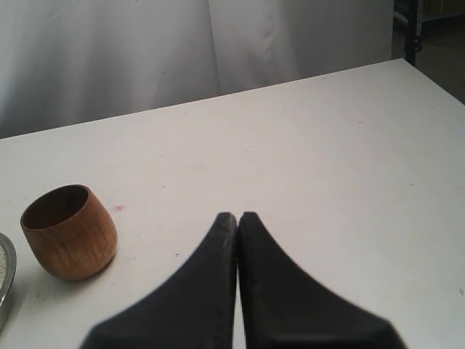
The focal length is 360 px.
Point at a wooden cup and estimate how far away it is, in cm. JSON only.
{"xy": [70, 233], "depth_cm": 32.7}
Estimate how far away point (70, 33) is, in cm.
82.9
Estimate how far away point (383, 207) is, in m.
0.375
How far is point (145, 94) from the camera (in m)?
0.912
